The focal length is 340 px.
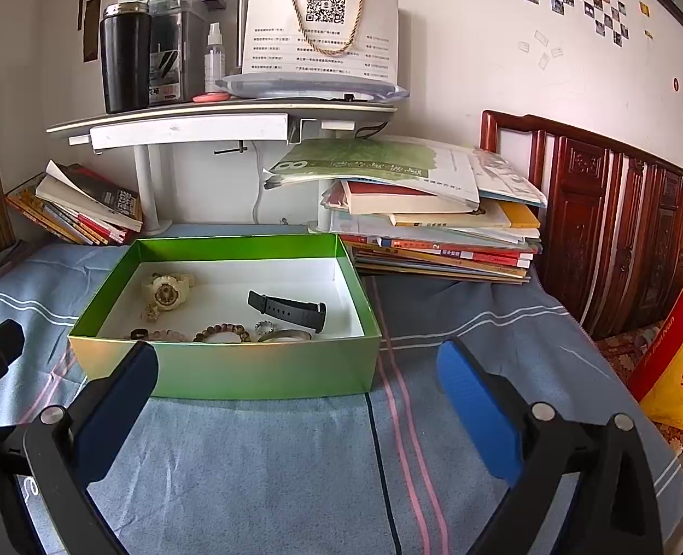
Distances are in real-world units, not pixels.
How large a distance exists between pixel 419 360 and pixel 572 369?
203mm

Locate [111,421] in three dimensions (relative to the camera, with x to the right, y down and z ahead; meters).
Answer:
(-0.060, 0.041, 0.069)

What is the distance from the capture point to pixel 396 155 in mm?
433

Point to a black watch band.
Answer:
(288,310)

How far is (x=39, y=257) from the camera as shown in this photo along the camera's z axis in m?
0.44

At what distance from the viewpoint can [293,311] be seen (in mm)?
366

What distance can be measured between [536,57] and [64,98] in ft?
3.50

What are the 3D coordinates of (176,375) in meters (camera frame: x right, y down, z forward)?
(-0.139, 0.088, 0.256)

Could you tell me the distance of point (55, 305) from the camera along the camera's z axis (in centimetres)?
34.9

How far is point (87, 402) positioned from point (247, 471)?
202mm

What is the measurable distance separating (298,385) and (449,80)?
61.1 centimetres

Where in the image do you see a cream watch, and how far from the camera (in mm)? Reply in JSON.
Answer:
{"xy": [166, 289], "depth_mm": 375}

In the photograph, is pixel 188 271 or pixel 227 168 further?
pixel 227 168

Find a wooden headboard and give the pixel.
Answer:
[632, 220]

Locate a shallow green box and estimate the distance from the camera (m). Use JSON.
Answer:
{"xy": [228, 373], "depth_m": 0.263}

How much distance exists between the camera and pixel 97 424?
0.06m

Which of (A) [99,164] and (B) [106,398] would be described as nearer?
(B) [106,398]

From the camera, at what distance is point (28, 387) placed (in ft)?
0.75

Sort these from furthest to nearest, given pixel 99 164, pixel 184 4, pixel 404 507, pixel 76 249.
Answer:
pixel 99 164, pixel 76 249, pixel 184 4, pixel 404 507

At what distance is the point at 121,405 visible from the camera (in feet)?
0.25

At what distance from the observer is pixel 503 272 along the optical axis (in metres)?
0.47
